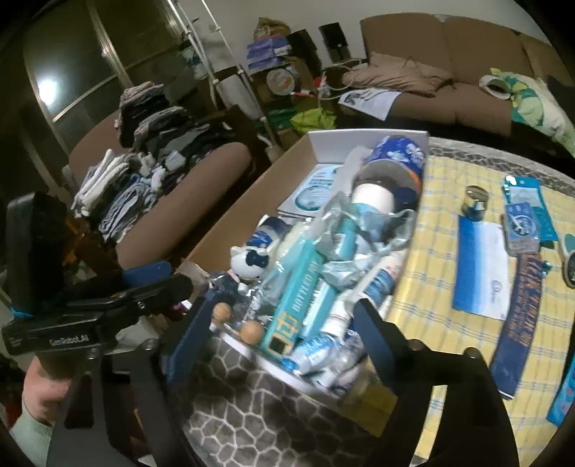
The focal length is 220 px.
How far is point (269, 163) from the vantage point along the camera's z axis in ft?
3.297

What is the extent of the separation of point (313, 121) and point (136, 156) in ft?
3.255

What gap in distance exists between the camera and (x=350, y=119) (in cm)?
99.9

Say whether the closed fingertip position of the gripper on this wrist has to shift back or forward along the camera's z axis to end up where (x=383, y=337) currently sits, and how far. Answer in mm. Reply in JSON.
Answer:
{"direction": "back", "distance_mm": 48}

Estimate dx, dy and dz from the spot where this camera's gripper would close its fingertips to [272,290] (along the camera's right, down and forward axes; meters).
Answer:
(-0.011, 0.017, 0.094)

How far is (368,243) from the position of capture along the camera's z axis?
0.260m

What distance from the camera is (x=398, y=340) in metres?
0.077

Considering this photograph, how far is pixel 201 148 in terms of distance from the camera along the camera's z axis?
2.844 feet

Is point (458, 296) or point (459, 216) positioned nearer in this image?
point (458, 296)

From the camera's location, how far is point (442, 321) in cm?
19.9

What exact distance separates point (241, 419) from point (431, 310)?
0.270 m

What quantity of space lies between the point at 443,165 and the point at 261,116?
1093 mm

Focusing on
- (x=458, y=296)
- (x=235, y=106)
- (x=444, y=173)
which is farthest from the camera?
(x=235, y=106)

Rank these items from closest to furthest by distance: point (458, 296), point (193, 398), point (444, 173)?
1. point (458, 296)
2. point (193, 398)
3. point (444, 173)

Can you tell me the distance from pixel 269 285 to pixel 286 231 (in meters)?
0.096

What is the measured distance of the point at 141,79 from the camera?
99.9 cm

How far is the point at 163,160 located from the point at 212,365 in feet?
2.715

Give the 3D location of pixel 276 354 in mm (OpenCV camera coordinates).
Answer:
(-5, 105, 181)

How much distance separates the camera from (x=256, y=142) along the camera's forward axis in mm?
919

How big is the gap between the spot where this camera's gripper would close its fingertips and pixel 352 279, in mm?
93

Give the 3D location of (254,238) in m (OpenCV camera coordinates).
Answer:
(-0.040, 0.000, 0.315)

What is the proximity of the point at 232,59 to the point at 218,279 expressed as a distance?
1876mm

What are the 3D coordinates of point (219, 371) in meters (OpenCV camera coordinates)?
(-0.088, 0.187, 0.263)

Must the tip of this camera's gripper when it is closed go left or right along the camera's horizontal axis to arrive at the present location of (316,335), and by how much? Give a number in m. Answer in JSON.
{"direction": "right", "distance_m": 0.031}

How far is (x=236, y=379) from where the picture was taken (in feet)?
0.813

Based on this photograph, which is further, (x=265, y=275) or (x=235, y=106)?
(x=235, y=106)

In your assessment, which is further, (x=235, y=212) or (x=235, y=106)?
(x=235, y=106)
